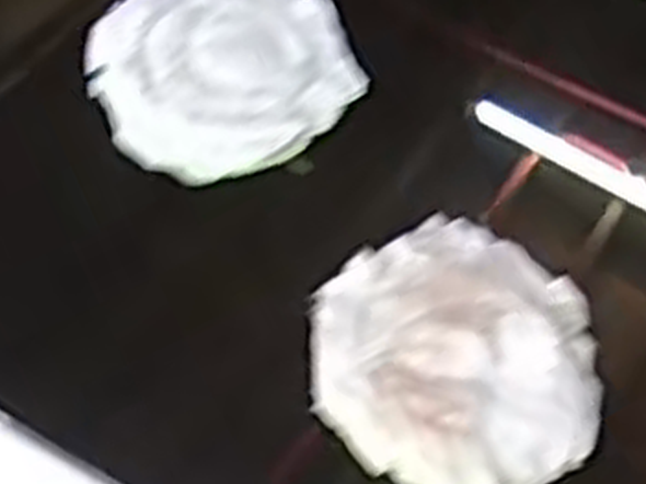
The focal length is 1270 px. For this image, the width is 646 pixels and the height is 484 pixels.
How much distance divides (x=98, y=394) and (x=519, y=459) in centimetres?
176.3

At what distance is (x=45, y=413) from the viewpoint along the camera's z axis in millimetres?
2387

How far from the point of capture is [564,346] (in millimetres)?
801

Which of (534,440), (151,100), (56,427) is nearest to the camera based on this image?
(534,440)

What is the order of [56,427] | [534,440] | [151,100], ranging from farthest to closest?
[56,427] > [151,100] > [534,440]

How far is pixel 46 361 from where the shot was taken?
2418 mm

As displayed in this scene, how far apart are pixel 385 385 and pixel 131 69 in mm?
304

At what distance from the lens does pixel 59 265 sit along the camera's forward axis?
244.0 centimetres

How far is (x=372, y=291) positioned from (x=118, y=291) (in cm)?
170.1

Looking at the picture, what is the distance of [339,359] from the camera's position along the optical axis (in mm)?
807

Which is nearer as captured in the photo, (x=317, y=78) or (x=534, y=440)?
(x=534, y=440)

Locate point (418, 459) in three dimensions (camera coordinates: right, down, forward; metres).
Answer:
(0.057, 0.130, 0.768)

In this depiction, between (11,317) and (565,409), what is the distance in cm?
177.5

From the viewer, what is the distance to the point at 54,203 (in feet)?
8.030

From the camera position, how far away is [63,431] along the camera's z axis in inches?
94.82

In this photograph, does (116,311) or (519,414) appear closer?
(519,414)

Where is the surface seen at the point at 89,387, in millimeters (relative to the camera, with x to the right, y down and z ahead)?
(-451, 281, 2432)

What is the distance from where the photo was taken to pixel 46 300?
242.4cm

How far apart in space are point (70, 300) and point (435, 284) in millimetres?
1698

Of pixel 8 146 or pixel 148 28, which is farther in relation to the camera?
pixel 8 146

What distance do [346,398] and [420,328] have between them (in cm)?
6.9

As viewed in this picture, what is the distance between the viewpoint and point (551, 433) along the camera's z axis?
775 mm

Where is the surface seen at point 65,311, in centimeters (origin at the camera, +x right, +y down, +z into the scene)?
(-49.7, 13.5, 243.1)
